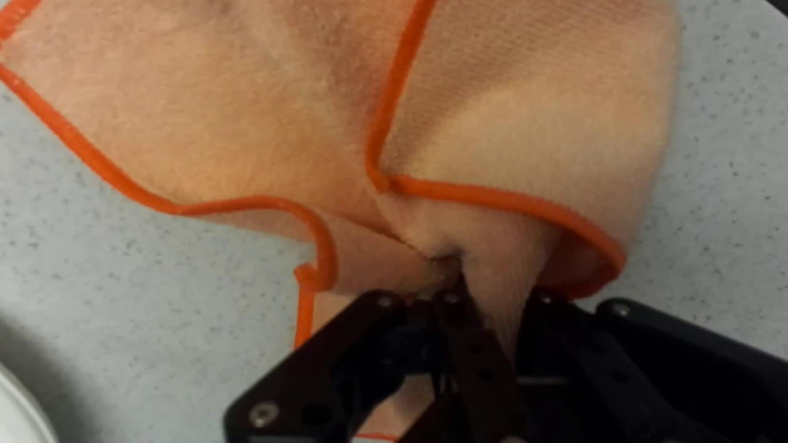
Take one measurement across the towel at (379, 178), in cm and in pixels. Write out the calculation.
Actual span: about 17.9 cm
Endpoints: (103, 178), (653, 178)
Span in the image = 653 - 103 = 550 px
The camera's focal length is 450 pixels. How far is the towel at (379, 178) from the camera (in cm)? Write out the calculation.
Depth = focal length * actual span / span in the image = 450 * 17.9 / 550 = 14.6 cm
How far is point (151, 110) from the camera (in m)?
0.138
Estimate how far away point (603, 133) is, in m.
0.135
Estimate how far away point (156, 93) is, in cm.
13.6
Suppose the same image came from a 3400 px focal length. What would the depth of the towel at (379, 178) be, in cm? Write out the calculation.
Depth = focal length * actual span / span in the image = 3400 * 17.9 / 550 = 110.7 cm
